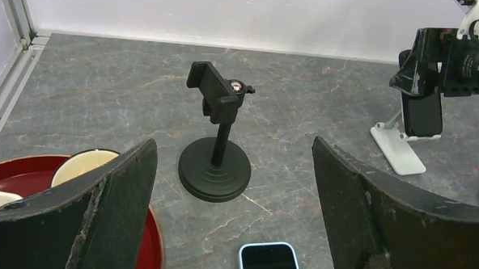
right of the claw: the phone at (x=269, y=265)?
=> yes
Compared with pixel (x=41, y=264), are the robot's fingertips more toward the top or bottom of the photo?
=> top
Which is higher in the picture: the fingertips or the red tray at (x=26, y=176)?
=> the fingertips
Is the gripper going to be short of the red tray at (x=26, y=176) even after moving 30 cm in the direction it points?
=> no
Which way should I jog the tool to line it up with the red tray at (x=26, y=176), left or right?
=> left
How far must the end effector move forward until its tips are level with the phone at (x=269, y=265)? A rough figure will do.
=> 2 cm
